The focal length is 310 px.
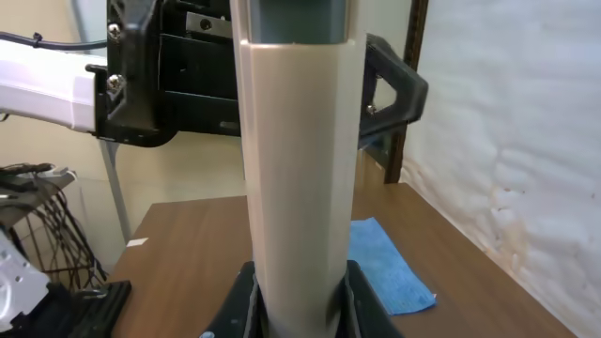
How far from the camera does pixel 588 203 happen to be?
1.517ft

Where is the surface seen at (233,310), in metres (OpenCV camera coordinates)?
(-0.014, 0.030, 0.067)

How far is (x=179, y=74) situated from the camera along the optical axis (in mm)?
171

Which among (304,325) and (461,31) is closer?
(304,325)

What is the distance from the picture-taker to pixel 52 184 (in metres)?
1.025

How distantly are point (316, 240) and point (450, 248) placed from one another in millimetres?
724

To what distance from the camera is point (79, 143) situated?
1.250 m

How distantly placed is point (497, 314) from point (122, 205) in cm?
141.1

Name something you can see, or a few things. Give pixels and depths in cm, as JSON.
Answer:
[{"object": "cloth", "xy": [390, 268], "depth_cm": 62.8}, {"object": "pale barrel", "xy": [296, 169], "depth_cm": 5.9}]

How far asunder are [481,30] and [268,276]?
770 mm

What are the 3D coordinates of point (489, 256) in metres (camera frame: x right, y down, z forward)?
(0.409, 0.183, 0.655)

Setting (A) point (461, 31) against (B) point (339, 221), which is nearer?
(B) point (339, 221)

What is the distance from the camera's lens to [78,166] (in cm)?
127.7

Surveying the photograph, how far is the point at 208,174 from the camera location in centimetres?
147.0

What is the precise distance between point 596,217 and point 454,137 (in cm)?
34.2

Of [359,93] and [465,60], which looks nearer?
[359,93]

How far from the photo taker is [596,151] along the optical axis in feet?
1.467

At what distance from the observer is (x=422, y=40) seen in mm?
869
